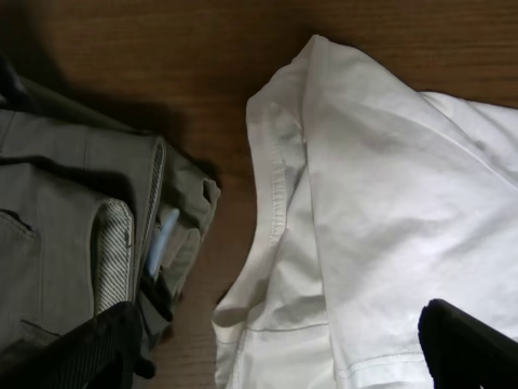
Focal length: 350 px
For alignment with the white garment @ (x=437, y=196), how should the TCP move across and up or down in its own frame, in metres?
0.112 metres to the right, then 0.039 metres down
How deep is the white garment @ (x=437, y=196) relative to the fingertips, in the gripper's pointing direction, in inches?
Approximately 6.1 inches
